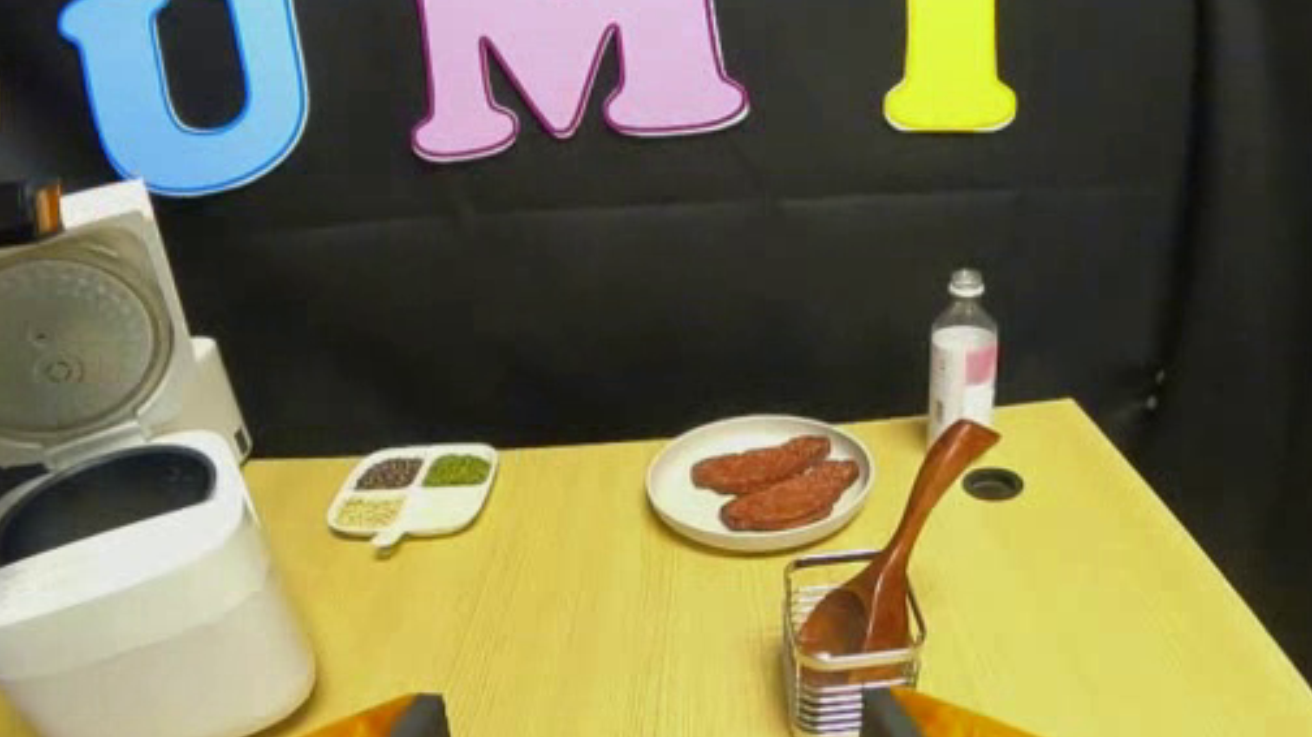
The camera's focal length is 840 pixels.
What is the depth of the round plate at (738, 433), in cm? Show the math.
Real size ≈ 19.8 cm
Edges: (646, 483), (873, 483)
Apparent size = 873 - 646 = 227 px
Depth = focal length * real size / apparent size = 840 * 19.8 / 227 = 73.3 cm
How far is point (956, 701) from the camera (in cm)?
45.1
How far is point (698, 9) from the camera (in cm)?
78.9
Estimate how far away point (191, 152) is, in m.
0.802
